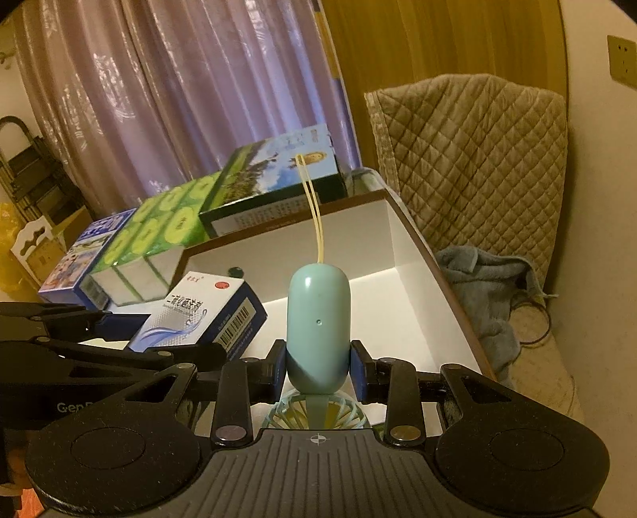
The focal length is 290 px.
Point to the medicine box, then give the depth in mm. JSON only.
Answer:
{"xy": [199, 315], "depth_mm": 171}

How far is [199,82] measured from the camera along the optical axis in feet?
3.611

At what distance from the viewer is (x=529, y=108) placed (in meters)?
0.373

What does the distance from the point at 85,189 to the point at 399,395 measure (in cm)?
222.6

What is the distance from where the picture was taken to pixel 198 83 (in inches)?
43.42

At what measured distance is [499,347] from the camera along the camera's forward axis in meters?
0.532

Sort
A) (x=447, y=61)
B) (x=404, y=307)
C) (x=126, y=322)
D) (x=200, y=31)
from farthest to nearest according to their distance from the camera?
(x=200, y=31) > (x=447, y=61) > (x=404, y=307) > (x=126, y=322)

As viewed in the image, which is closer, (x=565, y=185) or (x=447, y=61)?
(x=447, y=61)

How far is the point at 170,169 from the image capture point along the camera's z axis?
142.0 cm

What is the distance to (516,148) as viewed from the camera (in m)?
0.430

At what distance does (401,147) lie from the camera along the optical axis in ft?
1.536

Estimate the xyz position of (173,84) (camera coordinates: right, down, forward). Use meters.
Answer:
(-0.691, -0.919, 1.093)

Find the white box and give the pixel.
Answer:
(402, 287)

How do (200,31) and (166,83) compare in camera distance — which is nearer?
(200,31)

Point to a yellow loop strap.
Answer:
[313, 207]

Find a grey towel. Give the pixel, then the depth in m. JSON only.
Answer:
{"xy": [486, 287], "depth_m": 0.551}

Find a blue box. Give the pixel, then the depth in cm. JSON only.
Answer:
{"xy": [84, 255], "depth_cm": 51.7}

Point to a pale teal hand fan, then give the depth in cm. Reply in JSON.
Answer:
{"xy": [319, 327], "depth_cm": 12.4}

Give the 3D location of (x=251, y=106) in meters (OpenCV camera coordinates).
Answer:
(-0.303, -0.776, 1.186)

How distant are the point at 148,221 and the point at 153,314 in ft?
1.325

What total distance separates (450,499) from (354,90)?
0.563m

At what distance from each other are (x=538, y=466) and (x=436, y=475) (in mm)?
22

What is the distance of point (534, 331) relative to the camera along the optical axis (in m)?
0.552
